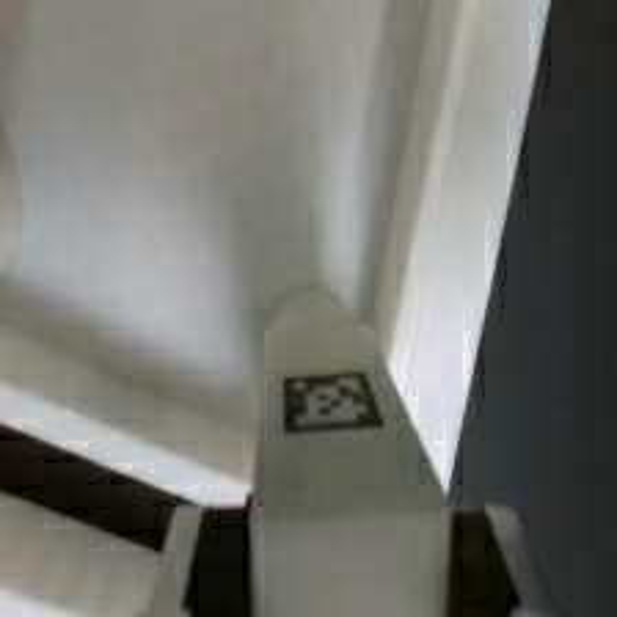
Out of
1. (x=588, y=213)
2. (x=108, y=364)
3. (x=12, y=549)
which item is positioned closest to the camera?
(x=12, y=549)

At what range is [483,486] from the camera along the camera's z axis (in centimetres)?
17.4

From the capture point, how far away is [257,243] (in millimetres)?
149

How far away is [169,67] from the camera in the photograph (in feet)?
0.456

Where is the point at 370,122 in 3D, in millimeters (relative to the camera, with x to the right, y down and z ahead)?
(20, -35, 150)

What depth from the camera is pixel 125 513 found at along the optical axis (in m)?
0.152

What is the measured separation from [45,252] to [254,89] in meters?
0.073

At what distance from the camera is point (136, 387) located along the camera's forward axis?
14.8cm

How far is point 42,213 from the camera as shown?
13.8 centimetres

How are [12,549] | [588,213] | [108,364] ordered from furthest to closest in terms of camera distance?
[588,213] → [108,364] → [12,549]

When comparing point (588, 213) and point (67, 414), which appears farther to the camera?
point (588, 213)

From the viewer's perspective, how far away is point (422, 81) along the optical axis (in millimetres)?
145

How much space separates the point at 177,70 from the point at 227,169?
0.91 inches

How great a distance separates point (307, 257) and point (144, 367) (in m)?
0.059

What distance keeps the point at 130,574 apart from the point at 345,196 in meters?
0.096

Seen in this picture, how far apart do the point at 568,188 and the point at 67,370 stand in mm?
183

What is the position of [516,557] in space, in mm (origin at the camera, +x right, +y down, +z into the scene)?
(35, 24, 74)

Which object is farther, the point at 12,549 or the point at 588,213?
the point at 588,213

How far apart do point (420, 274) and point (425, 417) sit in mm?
26

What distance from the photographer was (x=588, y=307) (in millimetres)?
172

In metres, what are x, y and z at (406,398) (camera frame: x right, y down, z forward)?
(0.029, 0.017, 0.137)

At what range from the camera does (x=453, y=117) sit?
0.423 feet
